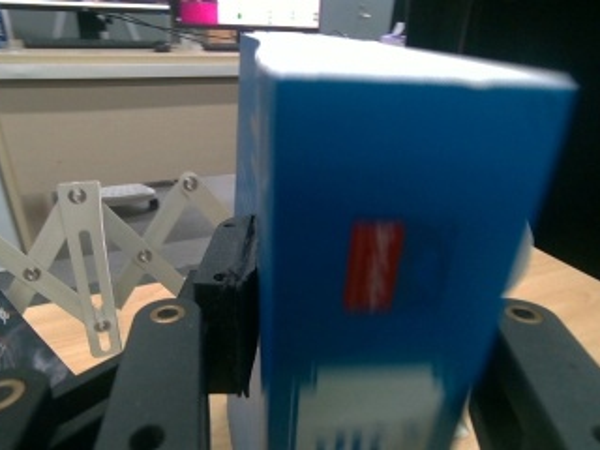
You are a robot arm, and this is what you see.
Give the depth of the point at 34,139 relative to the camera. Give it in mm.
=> Its depth is about 1218 mm.
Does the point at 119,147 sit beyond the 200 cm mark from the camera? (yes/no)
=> no
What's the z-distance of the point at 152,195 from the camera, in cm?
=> That's 193.7 cm.
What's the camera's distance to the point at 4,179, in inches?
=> It's about 47.8 in away.
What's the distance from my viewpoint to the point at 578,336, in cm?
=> Its depth is about 37.8 cm.
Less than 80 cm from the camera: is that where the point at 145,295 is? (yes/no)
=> yes
